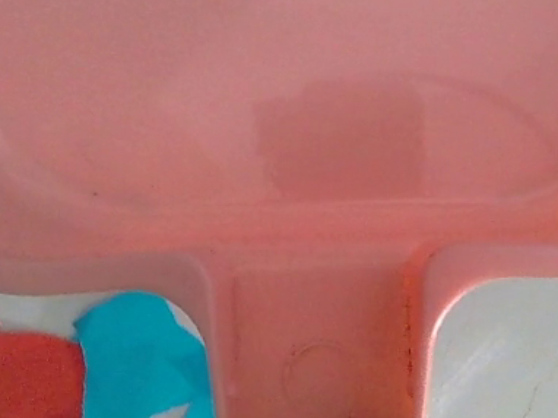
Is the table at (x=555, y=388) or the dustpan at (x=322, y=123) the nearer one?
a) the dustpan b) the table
a)

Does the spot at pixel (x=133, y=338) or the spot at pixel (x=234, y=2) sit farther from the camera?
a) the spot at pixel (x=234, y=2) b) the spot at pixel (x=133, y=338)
b)

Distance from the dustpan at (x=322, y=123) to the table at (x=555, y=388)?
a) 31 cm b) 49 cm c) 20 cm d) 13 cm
a)

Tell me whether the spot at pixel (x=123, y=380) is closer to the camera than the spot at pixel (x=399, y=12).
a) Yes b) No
b)

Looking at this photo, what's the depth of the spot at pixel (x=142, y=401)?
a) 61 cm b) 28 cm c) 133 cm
b)

